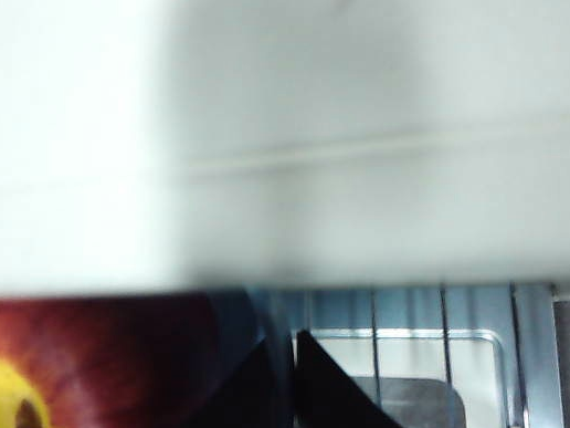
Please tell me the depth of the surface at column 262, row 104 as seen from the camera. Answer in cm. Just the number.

16.2

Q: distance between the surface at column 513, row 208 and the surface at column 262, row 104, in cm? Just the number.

8.2

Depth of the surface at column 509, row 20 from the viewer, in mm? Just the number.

140

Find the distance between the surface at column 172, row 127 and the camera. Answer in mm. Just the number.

174

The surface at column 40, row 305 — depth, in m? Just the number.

0.112

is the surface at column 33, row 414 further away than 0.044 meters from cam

Yes

